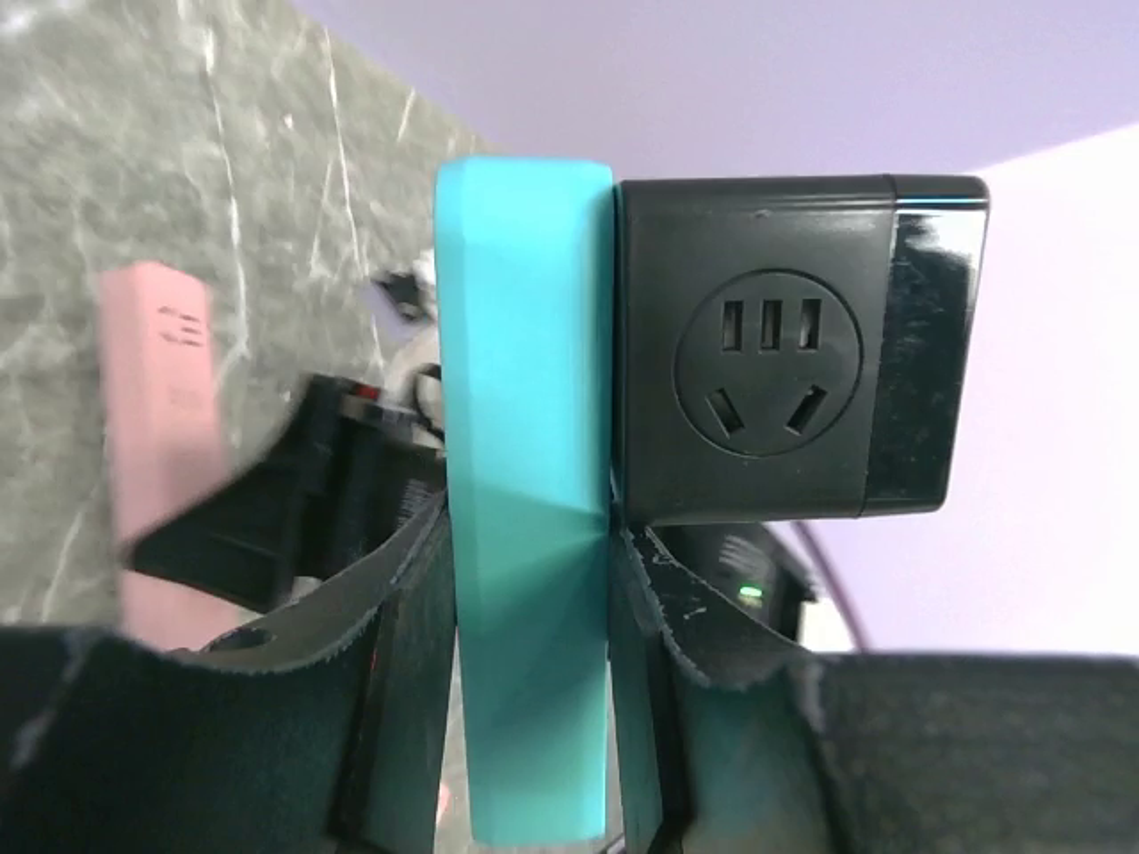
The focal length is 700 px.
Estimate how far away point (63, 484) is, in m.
0.339
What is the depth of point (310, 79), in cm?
50.6
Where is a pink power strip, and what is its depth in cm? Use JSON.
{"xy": [164, 426], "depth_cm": 31.8}
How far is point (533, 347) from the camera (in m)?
0.120
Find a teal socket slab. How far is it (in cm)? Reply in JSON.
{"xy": [524, 226], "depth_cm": 11.5}
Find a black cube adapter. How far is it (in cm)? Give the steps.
Location: (796, 310)
Edge pixels: (616, 350), (967, 350)
Size in the image = 967 − 616 = 351 px
Actual size ≈ 6.0 cm
Depth = focal length × actual size / size in the image = 700 × 6.0 / 351 = 12.0 cm
